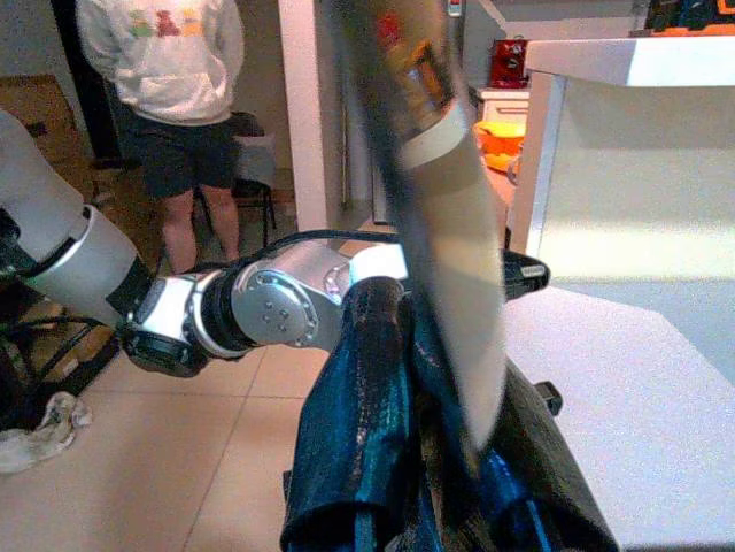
Question: Tell which is farther away: the spot at pixel column 656, row 274 or the spot at pixel column 337, row 350. Use a full sentence.
Answer: Of the spot at pixel column 656, row 274 and the spot at pixel column 337, row 350, the camera is farther from the spot at pixel column 656, row 274.

Question: I want to know how far the spot at pixel column 31, row 271 is from the spot at pixel column 273, row 304. Use a full sentence.
Answer: The segment joining the spot at pixel column 31, row 271 and the spot at pixel column 273, row 304 has a length of 15.0 cm.

Question: Which is at less depth: the spot at pixel column 701, row 399 or the spot at pixel column 230, row 329? Use a full sentence.
Answer: Between the spot at pixel column 230, row 329 and the spot at pixel column 701, row 399, the nearer to the camera turns out to be the spot at pixel column 230, row 329.

